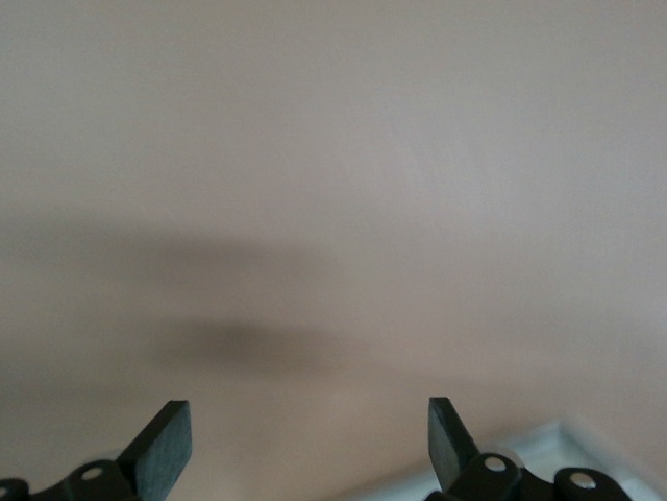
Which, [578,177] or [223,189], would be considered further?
[578,177]

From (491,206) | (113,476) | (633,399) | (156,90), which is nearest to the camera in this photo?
(113,476)

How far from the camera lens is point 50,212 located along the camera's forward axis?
0.27m

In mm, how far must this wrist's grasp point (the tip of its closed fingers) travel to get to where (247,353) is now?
141

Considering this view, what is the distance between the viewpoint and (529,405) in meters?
0.32

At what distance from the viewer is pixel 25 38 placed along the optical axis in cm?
24.7

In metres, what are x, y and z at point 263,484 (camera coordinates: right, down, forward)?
(-0.058, 0.179, 0.313)

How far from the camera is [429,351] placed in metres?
0.31

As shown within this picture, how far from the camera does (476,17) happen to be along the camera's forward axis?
10.54 inches

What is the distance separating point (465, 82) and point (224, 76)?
161mm

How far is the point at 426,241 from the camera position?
292 mm

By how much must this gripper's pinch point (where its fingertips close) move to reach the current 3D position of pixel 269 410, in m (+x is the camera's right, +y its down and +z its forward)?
(-0.040, 0.055, 0.139)

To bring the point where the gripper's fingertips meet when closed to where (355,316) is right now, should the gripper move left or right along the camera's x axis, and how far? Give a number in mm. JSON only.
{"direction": "right", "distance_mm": 24}

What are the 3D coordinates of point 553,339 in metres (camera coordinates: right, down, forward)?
(0.170, 0.066, 0.314)

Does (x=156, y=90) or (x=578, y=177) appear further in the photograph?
(x=578, y=177)

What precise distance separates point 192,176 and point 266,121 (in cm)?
6.2

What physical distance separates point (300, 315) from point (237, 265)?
5.8cm

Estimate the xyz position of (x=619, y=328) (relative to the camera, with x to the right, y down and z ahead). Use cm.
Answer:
(22.4, 5.8, 31.7)

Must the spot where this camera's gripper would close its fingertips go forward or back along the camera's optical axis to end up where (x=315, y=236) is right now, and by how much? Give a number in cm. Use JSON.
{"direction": "forward", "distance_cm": 12.0}

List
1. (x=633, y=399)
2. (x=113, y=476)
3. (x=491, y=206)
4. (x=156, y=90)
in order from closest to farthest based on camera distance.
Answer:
1. (x=113, y=476)
2. (x=156, y=90)
3. (x=491, y=206)
4. (x=633, y=399)

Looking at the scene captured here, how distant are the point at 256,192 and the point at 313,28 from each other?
112 millimetres

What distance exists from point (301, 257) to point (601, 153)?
231 millimetres

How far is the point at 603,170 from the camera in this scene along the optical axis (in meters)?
0.29

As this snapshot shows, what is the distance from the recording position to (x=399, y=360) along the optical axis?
306mm

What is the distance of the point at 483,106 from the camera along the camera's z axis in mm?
278

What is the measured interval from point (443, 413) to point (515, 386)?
0.22 m
